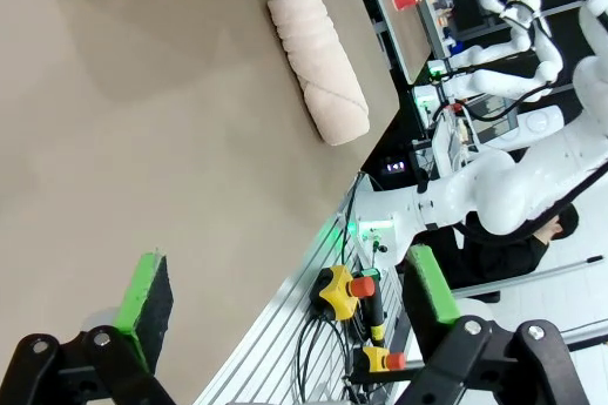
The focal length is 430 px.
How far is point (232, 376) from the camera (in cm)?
52.3
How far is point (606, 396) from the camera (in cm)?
163.7
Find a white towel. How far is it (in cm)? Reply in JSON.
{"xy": [335, 100], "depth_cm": 55.2}
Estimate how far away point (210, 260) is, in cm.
34.5
